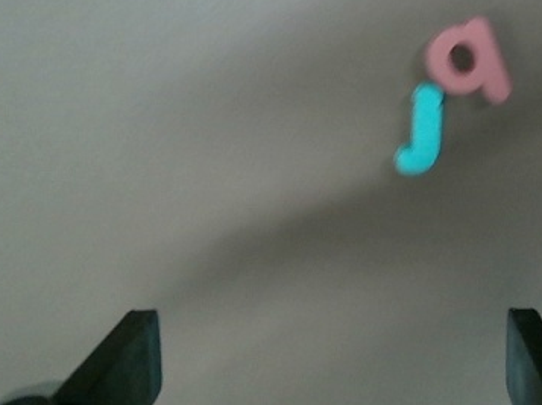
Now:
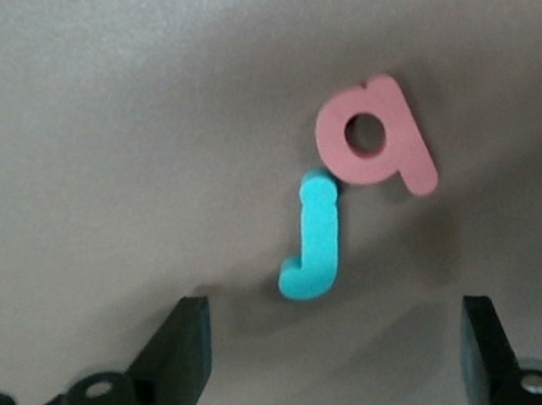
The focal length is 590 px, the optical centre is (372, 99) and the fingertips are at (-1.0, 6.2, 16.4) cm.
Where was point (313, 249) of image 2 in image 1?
[421, 137]
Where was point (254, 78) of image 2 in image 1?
[385, 17]
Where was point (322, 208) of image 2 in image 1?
[429, 109]
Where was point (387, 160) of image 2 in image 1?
[476, 77]
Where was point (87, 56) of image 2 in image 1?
[270, 0]
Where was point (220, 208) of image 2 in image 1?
[353, 113]
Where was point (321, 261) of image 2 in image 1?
[426, 146]
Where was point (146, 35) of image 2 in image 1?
out of view
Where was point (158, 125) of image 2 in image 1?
[314, 49]
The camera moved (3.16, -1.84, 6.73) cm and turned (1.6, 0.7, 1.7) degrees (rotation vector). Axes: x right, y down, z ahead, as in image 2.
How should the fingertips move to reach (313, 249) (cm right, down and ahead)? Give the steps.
In image 1: (421, 137)
Lens distortion: small
Corrected for the turn = (421, 137) rotated by (-1.6, -0.7, -1.7) degrees = (415, 152)
Disparity in x = 415 - 313 = 102 px
Pixels from centre = 415 - 372 = 43 px
Depth = (focal length · move right - pixels from centre · move ahead) / disparity = (590 · 3.16 - 43 · 6.73) / 102 = (1864.4 - 289.39) / 102 = 1575.01 / 102 = 15.4 cm
Right of the camera = (x - centre x) · depth / focal length = (313 - 372) · 15.4 / 590 = -1.5 cm
Down from the camera = (y - centre y) · depth / focal length = (249 - 99) · 15.4 / 590 = 3.9 cm
Offset = (right, down, depth) - fingertips = (-1.5, 3.9, 15.4) - (-1.0, 6.2, 16.4) = (-0.5, -2.3, -1.0) cm
Between the fingers? no
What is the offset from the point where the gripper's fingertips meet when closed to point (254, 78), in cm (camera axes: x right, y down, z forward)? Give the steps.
In image 1: (385, 17)
Lens distortion: small
Corrected for the turn = (385, 17) rotated by (-1.6, -0.7, -1.7) degrees = (376, 34)
Disparity in x = 376 - 254 = 122 px
Pixels from centre = 376 - 372 = 4 px
Depth = (focal length · move right - pixels from centre · move ahead) / disparity = (590 · 3.16 - 4 · 6.73) / 122 = (1864.4 - 26.92) / 122 = 1837.48 / 122 = 15.1 cm
Right of the camera = (x - centre x) · depth / focal length = (254 - 372) · 15.1 / 590 = -3.0 cm
Down from the camera = (y - centre y) · depth / focal length = (78 - 99) · 15.1 / 590 = -0.5 cm
Offset = (right, down, depth) - fingertips = (-3.0, -0.5, 15.1) - (-1.0, 6.2, 16.4) = (-2.0, -6.7, -1.3) cm
Between the fingers? no
